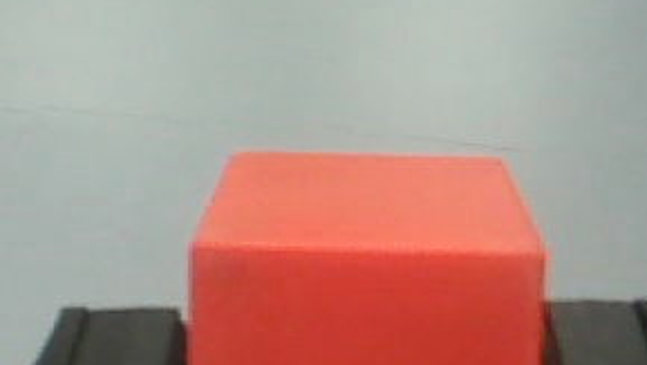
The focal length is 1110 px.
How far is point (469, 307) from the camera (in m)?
0.11
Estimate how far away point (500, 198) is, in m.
0.12
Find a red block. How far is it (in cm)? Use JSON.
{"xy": [366, 289], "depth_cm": 10.7}
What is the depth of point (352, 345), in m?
0.11
